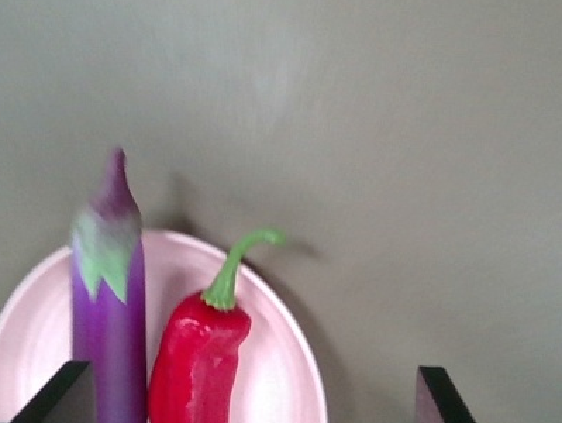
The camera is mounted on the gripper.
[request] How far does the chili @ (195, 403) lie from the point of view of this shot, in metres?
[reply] 0.28
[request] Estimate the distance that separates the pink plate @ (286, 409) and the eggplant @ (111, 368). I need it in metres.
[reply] 0.10
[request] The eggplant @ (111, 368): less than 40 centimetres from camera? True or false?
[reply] true
